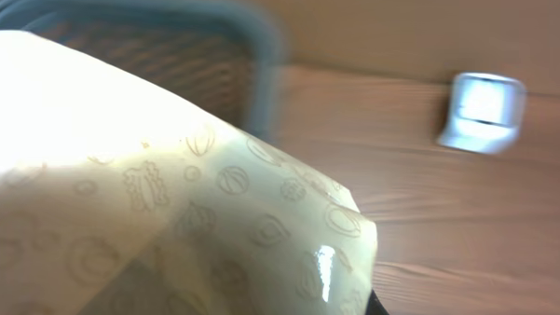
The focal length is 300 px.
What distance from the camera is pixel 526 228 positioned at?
0.539 meters

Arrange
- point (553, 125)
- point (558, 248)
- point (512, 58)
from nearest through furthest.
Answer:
point (558, 248)
point (512, 58)
point (553, 125)

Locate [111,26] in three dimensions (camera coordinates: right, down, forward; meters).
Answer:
(-0.187, -0.145, 0.333)

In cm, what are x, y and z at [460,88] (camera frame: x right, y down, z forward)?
(32.9, -12.6, 54.5)

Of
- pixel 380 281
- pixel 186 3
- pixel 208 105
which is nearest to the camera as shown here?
pixel 186 3

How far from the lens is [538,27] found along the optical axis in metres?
0.505

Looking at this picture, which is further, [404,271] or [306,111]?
[306,111]

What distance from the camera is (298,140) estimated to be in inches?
22.82

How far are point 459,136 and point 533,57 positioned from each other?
0.705ft

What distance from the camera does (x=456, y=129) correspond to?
0.540 metres

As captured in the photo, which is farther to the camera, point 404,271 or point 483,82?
point 483,82

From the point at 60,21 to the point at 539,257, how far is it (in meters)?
0.790

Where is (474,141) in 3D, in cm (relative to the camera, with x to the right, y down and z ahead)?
(36.0, -3.0, 55.3)

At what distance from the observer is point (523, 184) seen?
57.2cm

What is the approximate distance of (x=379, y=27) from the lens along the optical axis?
536 mm

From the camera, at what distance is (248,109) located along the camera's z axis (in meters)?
0.279

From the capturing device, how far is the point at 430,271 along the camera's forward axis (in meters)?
0.501

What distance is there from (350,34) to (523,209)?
454 mm

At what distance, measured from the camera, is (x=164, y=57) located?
371 mm

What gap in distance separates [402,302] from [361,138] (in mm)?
292

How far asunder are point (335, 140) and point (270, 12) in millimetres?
260

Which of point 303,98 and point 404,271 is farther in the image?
point 303,98

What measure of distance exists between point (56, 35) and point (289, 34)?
0.369m
